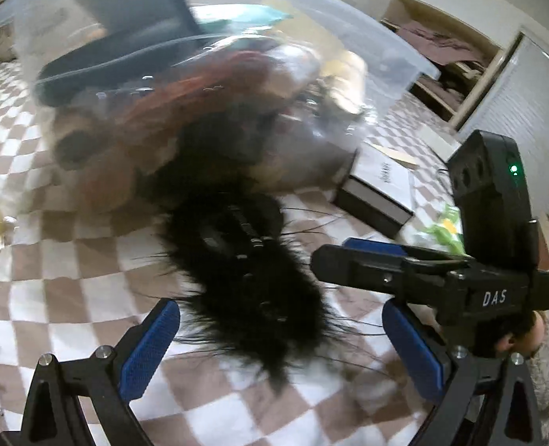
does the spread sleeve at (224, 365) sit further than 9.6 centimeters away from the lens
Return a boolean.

I can't see the spread sleeve here.

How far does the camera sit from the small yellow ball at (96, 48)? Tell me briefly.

The camera can't see the small yellow ball from here.

